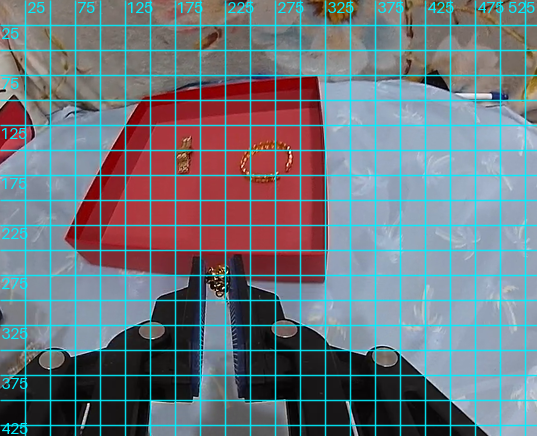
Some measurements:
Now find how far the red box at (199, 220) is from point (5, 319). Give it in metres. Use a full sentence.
As the crow flies, point (5, 319) to the red box at (199, 220) is 0.25 meters.
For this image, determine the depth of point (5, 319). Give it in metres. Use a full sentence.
Along the camera's viewing axis, point (5, 319) is 0.25 meters out.
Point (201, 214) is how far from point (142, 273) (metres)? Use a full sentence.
The direct distance between point (142, 273) and point (201, 214) works out to 0.09 meters.
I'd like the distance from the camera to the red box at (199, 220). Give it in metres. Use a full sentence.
Seen from the camera, the red box at (199, 220) lies at a depth of 0.33 meters.
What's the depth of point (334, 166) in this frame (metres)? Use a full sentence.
Seen from the camera, point (334, 166) lies at a depth of 0.35 meters.
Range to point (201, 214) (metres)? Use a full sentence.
The camera's distance to point (201, 214) comes out to 0.33 meters.
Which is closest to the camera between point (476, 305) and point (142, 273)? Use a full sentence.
Measured from the camera, the closer of point (476, 305) and point (142, 273) is point (476, 305).
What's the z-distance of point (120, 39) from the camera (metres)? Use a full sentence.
The depth of point (120, 39) is 0.43 meters.
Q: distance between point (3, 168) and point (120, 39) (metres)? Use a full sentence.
Between point (3, 168) and point (120, 39), the distance is 0.33 meters.
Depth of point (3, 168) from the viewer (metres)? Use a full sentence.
From the lens, point (3, 168) is about 0.45 meters away.
